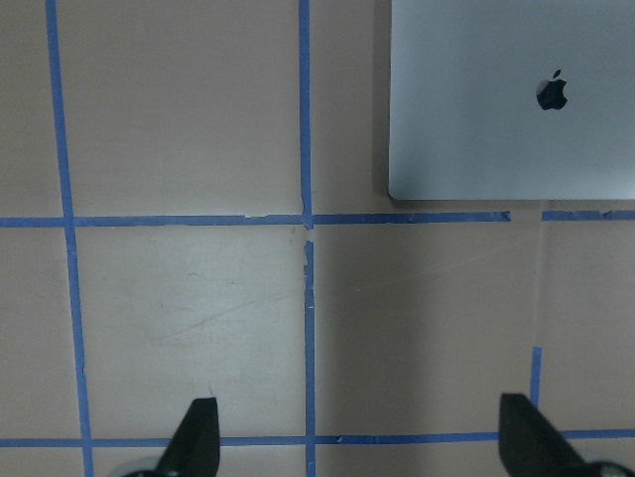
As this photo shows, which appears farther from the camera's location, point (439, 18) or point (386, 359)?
point (386, 359)

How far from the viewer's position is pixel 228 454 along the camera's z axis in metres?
0.499

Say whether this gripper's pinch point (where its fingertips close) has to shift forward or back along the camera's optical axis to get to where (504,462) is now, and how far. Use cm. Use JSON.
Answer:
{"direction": "back", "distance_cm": 1.9}

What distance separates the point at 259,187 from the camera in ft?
1.507

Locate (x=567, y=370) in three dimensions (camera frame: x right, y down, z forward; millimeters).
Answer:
(264, 138, 490)

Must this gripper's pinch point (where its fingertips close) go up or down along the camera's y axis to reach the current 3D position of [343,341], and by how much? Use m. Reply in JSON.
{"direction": "down", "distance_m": 0.048}

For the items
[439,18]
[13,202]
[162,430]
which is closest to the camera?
[439,18]

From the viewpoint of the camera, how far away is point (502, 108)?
443 mm

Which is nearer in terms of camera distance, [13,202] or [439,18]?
[439,18]

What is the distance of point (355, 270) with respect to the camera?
0.472 m

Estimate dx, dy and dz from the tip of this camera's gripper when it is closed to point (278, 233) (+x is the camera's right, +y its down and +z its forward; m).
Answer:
(-0.055, -0.065, 0.306)

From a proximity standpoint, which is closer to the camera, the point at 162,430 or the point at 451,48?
the point at 451,48

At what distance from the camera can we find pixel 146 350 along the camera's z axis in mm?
482

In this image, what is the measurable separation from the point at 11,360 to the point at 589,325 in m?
0.609

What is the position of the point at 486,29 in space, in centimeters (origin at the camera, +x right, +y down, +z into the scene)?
(15.7, -19.8, 43.2)

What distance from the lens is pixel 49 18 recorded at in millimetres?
433

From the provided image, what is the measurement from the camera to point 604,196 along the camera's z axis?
17.91 inches

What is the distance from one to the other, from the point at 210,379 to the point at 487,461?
1.034 ft

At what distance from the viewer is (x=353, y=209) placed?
1.520 feet

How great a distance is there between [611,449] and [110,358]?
1.812 ft

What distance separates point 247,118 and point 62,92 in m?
0.180

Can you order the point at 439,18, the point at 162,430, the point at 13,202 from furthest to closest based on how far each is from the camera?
the point at 162,430 → the point at 13,202 → the point at 439,18

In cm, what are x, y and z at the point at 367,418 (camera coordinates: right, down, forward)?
(5.1, 19.2, 49.5)

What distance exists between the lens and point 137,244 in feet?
1.529

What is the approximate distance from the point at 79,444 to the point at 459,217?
47.0cm

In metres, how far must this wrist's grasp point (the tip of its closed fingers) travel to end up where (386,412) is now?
0.363

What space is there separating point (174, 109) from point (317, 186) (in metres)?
0.157
